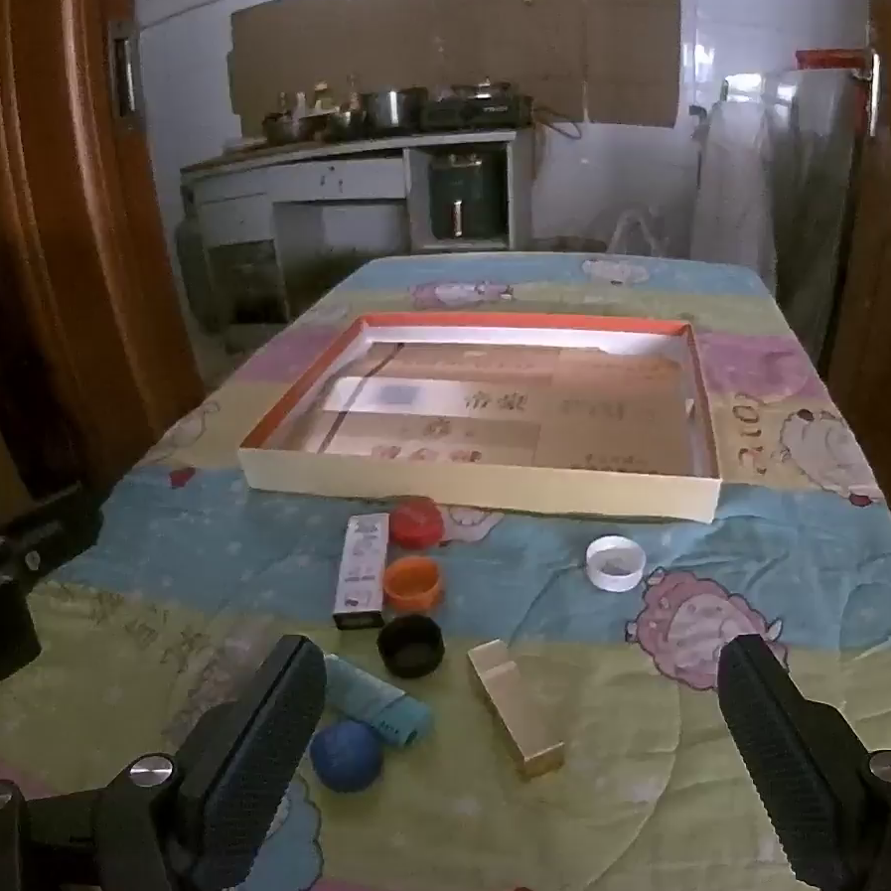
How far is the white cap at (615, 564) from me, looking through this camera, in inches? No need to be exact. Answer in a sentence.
The camera is 12 inches from the white cap at (615, 564).
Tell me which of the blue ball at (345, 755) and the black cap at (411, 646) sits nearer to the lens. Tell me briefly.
Going with the blue ball.
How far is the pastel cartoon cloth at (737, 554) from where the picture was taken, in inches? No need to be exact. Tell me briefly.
13 inches.
